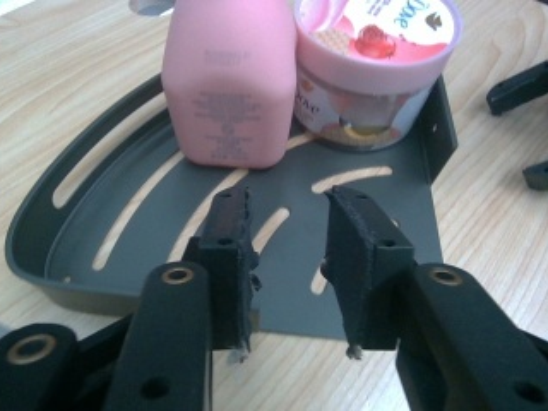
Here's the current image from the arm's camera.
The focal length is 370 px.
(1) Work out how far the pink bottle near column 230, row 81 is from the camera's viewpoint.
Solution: About 17.6 cm.
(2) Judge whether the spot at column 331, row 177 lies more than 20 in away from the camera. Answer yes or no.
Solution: no
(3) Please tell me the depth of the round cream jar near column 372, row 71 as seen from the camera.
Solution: 19.7 cm or so.
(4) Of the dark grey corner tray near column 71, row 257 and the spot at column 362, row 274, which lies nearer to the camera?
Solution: The spot at column 362, row 274 is closer.
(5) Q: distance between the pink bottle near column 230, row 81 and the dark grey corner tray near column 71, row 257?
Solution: Straight line: 13.2 cm.
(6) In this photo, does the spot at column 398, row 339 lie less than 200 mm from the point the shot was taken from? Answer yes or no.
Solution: yes
